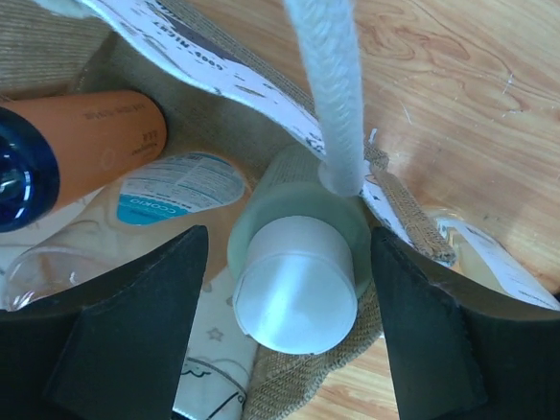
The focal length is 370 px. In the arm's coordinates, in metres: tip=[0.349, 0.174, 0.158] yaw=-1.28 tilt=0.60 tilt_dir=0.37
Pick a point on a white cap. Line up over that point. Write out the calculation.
White cap: at (295, 291)
Going straight down, the gripper lands at: (287, 236)
Error right in the image ≈ 0.005 m
Error up in the image ≈ -0.014 m
Image right, in the arm's axes = (cos(yaw), sin(yaw)) = (cos(-1.28), sin(-1.28)) = (0.287, -0.958)
Image up, in the arm's axes = (-sin(yaw), cos(yaw)) = (0.958, 0.287)
Move = error right * image right + error up * image up = 0.005 * (0.287, -0.958) + (-0.014) * (0.958, 0.287) = (-0.012, -0.009) m
New position = tip + move = (0.349, 0.174) + (-0.012, -0.009) = (0.337, 0.165) m
Length of the move = sqrt((-0.012)^2 + (-0.009)^2) = 0.015 m
Already lined up (within 0.02 m)? 0.015 < 0.02, so yes
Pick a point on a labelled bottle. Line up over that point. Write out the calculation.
Labelled bottle: at (177, 185)
Going straight down, the gripper lands at: (287, 236)
Error right in the image ≈ -0.065 m
Error up in the image ≈ 0.005 m
Image right, in the arm's axes = (cos(yaw), sin(yaw)) = (cos(-1.28), sin(-1.28)) = (0.287, -0.958)
Image up, in the arm's axes = (-sin(yaw), cos(yaw)) = (0.958, 0.287)
Move = error right * image right + error up * image up = -0.065 * (0.287, -0.958) + 0.005 * (0.958, 0.287) = (-0.014, 0.064) m
New position = tip + move = (0.349, 0.174) + (-0.014, 0.064) = (0.335, 0.238) m
Length of the move = sqrt((-0.014)^2 + 0.064^2) = 0.066 m
Already lined up (within 0.02 m)? 0.066 >= 0.02, so no
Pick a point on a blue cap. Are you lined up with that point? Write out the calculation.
Blue cap: at (23, 173)
Going straight down, the gripper lands at: (287, 236)
Error right in the image ≈ -0.108 m
Error up in the image ≈ 0.024 m
Image right, in the arm's axes = (cos(yaw), sin(yaw)) = (cos(-1.28), sin(-1.28)) = (0.287, -0.958)
Image up, in the arm's axes = (-sin(yaw), cos(yaw)) = (0.958, 0.287)
Move = error right * image right + error up * image up = -0.108 * (0.287, -0.958) + 0.024 * (0.958, 0.287) = (-0.008, 0.110) m
New position = tip + move = (0.349, 0.174) + (-0.008, 0.110) = (0.341, 0.284) m
Length of the move = sqrt((-0.008)^2 + 0.110^2) = 0.110 m
Lined up (within 0.02 m)? 0.110 >= 0.02, so no
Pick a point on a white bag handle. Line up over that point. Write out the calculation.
White bag handle: at (321, 75)
Going straight down, the gripper lands at: (287, 236)
Error right in the image ≈ 0.013 m
Error up in the image ≈ 0.061 m
Image right, in the arm's axes = (cos(yaw), sin(yaw)) = (cos(-1.28), sin(-1.28)) = (0.287, -0.958)
Image up, in the arm's axes = (-sin(yaw), cos(yaw)) = (0.958, 0.287)
Move = error right * image right + error up * image up = 0.013 * (0.287, -0.958) + 0.061 * (0.958, 0.287) = (0.062, 0.005) m
New position = tip + move = (0.349, 0.174) + (0.062, 0.005) = (0.411, 0.179) m
Length of the move = sqrt(0.062^2 + 0.005^2) = 0.062 m
Already lined up (within 0.02 m)? 0.062 >= 0.02, so no
